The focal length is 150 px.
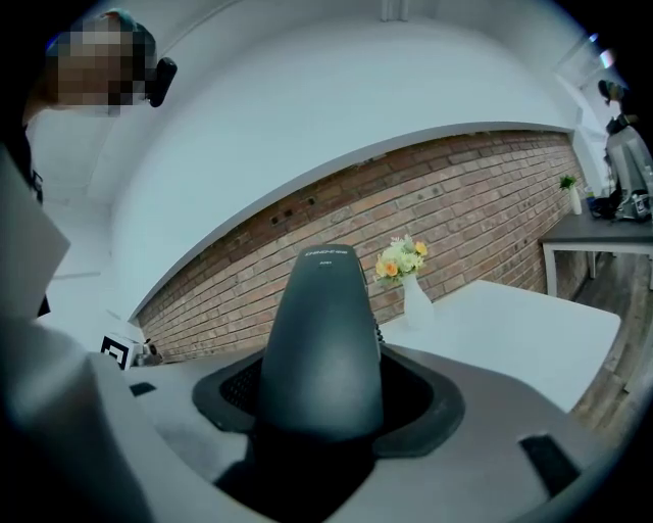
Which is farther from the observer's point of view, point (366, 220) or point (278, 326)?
point (366, 220)

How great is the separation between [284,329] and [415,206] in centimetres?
69.0

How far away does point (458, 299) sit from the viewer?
1.618ft

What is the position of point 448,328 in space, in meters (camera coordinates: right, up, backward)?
(0.381, -0.200, -0.391)

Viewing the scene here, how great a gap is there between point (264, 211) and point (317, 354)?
738 millimetres

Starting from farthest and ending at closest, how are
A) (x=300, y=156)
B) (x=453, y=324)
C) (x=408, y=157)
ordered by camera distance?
(x=408, y=157) > (x=300, y=156) > (x=453, y=324)

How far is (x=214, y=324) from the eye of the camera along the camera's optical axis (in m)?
0.782

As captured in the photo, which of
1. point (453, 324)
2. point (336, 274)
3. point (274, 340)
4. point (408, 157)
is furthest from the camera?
point (408, 157)

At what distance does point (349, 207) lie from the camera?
0.621 meters

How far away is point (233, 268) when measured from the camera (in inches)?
28.74

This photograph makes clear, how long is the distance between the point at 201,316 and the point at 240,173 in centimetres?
87.4

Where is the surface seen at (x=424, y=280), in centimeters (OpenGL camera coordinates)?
(41.2, -6.6, -58.6)

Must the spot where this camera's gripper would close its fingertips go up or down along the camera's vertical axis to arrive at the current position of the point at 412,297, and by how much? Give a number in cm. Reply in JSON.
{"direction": "down", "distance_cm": 5.5}

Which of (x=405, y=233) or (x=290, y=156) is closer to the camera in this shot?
(x=290, y=156)

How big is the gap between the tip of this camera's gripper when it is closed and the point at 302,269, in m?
0.052

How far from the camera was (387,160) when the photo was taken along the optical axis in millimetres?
576

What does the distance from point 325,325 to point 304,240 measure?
60.2cm

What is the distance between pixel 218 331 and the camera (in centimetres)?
78.1

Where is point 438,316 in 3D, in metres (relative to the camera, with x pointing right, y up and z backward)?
(0.405, -0.187, -0.477)

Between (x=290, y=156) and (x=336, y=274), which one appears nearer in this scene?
(x=336, y=274)

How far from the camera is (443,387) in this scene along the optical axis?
0.141ft

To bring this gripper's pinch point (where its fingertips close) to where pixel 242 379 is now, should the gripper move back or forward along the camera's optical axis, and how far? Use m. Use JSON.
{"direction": "back", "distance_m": 0.044}

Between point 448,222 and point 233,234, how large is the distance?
1.020 metres

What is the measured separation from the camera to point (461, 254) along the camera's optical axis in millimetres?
550

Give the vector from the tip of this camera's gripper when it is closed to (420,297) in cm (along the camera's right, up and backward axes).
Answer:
(31.1, -5.4, -34.4)

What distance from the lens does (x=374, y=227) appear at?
0.610 meters

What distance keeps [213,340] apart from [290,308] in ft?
3.576
